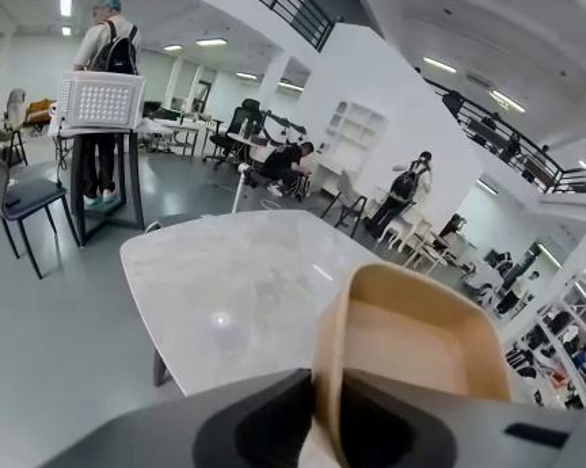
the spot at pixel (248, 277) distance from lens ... 1.2 feet
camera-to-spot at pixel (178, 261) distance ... 1.1 feet
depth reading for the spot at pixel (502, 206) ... 13.2 feet
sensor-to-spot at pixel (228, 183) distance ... 9.5 feet
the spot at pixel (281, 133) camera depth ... 11.4 feet
